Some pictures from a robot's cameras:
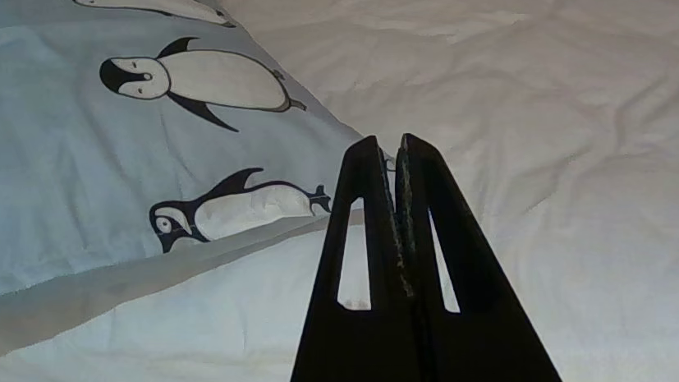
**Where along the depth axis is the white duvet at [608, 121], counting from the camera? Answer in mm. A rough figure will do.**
527 mm.

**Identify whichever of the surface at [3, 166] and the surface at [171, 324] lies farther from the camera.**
The surface at [171, 324].

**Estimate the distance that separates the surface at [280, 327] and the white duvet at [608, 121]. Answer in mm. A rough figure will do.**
385 mm.

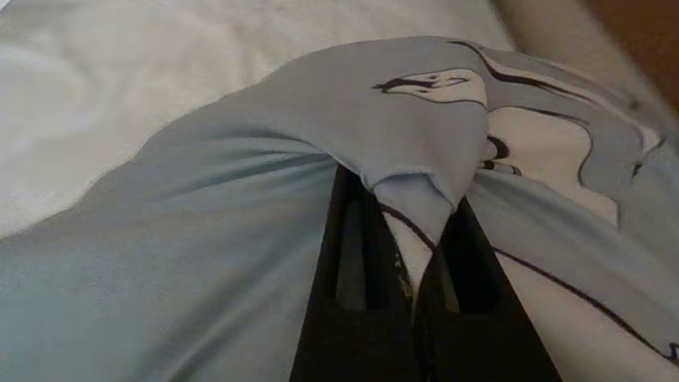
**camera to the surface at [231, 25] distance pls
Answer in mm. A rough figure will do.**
799 mm.

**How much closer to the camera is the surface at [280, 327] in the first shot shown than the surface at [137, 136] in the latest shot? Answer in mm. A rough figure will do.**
273 mm.

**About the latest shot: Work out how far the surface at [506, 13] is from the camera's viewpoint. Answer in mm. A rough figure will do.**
862 mm.

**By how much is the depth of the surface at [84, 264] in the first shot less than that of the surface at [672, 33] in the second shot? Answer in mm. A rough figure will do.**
227 mm.

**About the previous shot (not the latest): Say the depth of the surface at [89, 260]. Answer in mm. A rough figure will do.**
307 mm.

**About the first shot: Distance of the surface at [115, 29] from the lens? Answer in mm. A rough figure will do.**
376 mm.

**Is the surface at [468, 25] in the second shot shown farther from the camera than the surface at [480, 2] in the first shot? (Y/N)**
Y.

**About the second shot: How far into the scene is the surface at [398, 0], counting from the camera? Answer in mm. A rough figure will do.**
846 mm.

